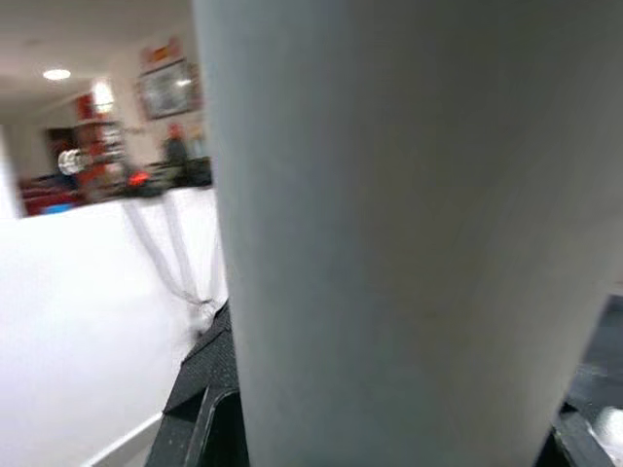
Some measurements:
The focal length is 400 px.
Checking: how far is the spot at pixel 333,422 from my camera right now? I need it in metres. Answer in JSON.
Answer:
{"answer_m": 0.054}
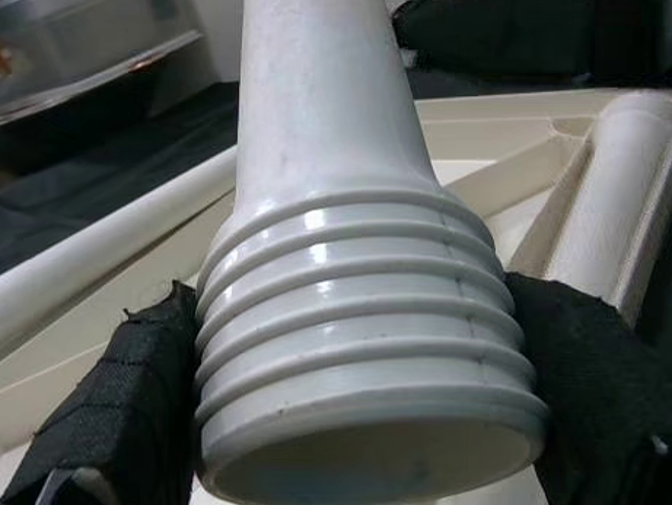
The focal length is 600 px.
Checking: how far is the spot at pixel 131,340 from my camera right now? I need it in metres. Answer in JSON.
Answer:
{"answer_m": 0.079}
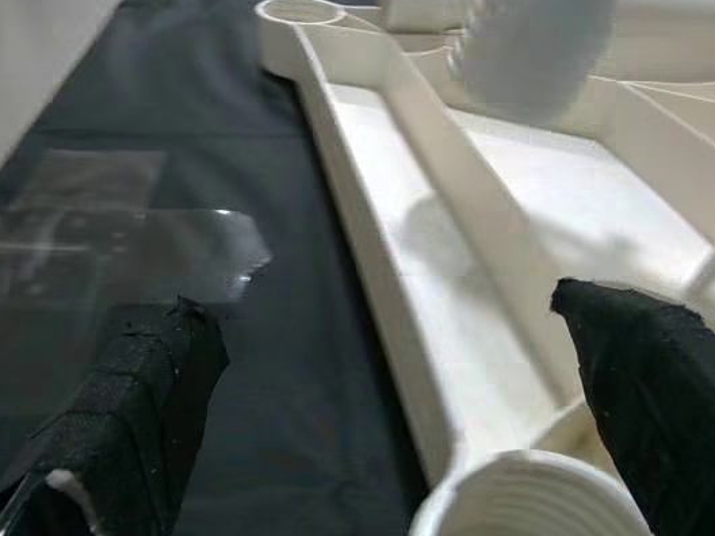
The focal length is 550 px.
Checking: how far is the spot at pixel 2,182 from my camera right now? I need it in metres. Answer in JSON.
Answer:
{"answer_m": 0.252}
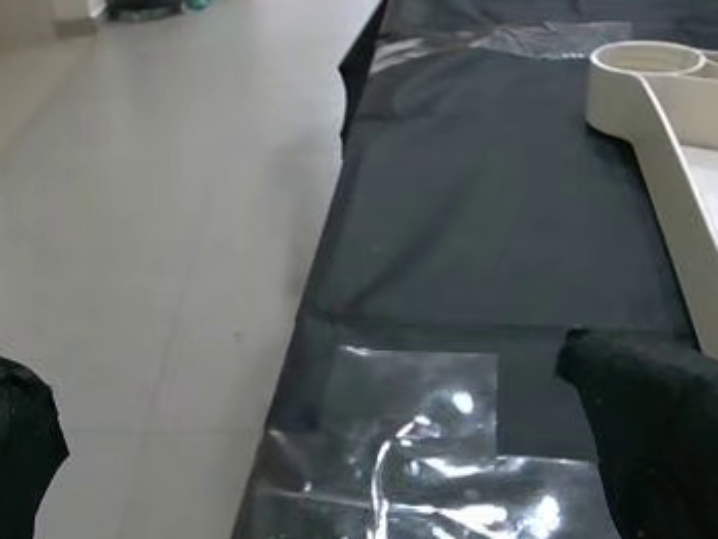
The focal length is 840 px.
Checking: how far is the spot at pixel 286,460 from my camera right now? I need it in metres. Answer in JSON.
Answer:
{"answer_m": 0.264}
